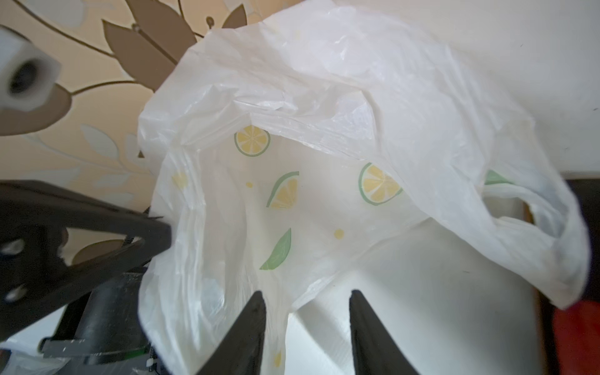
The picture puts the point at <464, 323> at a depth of 173 millimeters.
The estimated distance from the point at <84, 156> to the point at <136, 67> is 170 millimeters.
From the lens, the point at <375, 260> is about 225 millimeters away.
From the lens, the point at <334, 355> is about 211 millimeters away.
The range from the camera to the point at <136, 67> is 370 millimeters.
